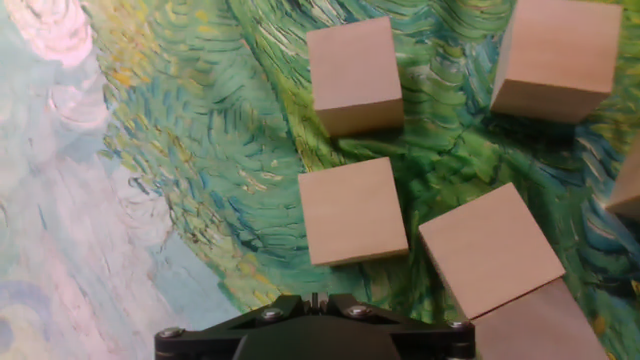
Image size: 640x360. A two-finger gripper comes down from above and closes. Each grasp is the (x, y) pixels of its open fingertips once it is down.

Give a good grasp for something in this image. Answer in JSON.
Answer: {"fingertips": [[298, 227], [416, 205]]}

